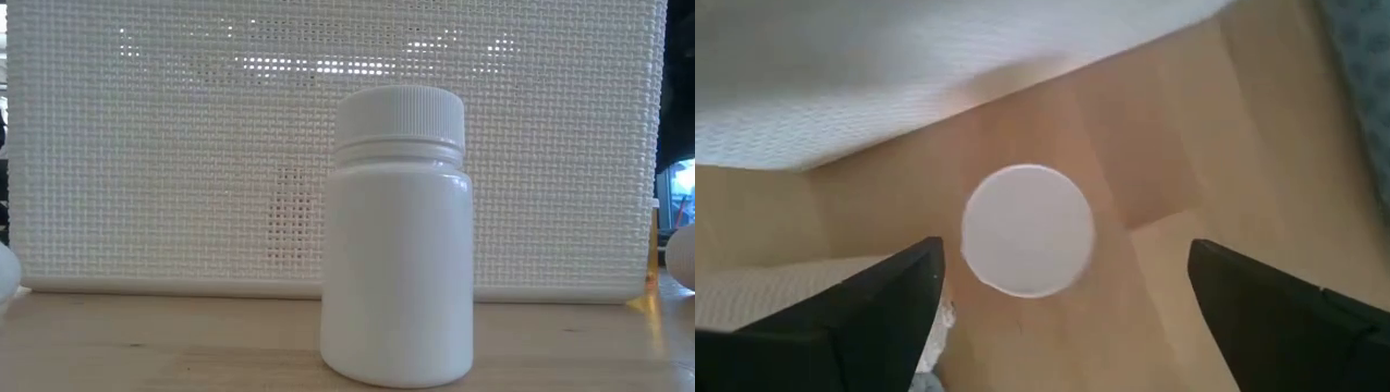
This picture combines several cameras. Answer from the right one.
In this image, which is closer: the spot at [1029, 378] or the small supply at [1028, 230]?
The small supply at [1028, 230]
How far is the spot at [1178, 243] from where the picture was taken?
0.202 meters
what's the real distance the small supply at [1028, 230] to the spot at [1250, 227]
0.141 meters
